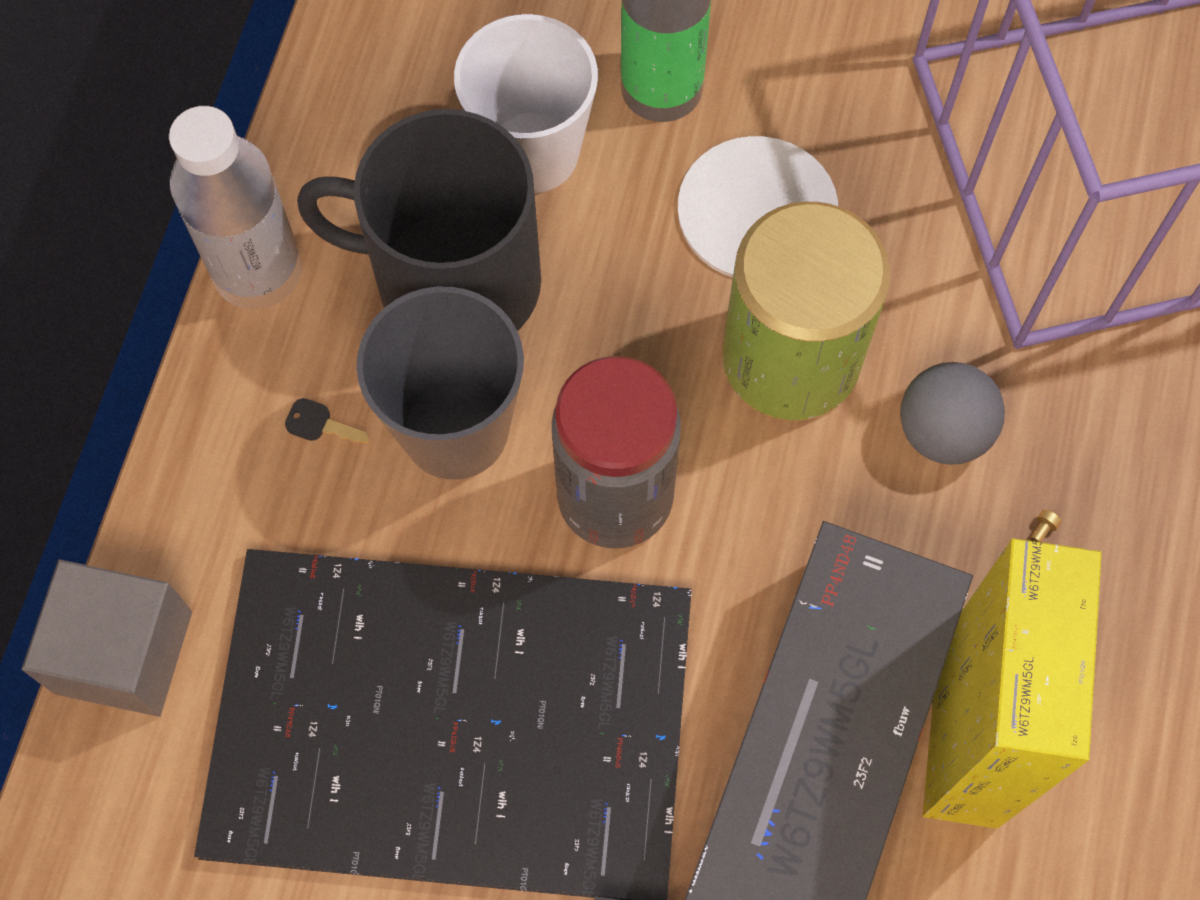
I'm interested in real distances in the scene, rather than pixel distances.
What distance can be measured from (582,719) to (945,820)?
0.18 metres

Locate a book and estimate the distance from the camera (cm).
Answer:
(449, 726), 86.9 cm

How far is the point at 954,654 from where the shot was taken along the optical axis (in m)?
0.83

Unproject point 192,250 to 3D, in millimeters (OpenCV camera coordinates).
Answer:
(-387, -189, 1689)

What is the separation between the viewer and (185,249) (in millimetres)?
1689

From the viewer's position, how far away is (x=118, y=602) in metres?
0.84

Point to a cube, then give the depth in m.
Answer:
(108, 638), 0.839 m

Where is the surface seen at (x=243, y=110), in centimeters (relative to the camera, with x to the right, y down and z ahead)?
(-34.9, -33.2, 174.2)

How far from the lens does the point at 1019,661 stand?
70.8 centimetres

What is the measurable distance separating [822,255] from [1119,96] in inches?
10.49

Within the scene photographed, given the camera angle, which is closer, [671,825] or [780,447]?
[671,825]

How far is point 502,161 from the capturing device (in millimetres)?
908

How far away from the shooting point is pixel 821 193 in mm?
978

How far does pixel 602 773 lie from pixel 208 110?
1.208ft

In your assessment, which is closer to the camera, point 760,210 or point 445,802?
point 445,802

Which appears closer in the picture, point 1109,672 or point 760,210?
point 1109,672

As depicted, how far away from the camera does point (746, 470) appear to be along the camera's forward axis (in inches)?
36.44

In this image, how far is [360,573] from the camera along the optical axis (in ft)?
2.94

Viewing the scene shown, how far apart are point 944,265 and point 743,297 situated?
0.571 feet
